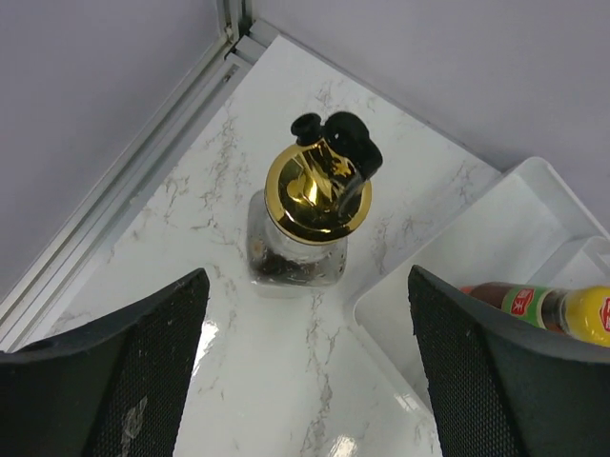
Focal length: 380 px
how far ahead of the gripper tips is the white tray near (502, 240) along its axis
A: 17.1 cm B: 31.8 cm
A: 17.1 cm
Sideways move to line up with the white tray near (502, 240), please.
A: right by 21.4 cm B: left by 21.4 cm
A: right by 21.4 cm
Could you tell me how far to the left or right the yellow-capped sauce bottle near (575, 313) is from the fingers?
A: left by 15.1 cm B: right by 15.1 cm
B: right by 15.1 cm
